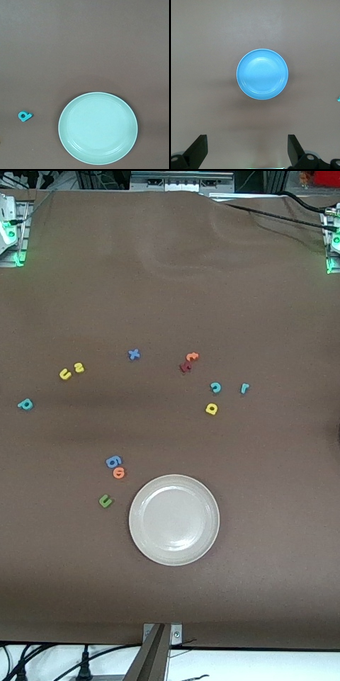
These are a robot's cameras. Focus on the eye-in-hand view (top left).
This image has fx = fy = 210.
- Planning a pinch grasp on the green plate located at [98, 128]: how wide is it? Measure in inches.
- roughly 7.8 inches
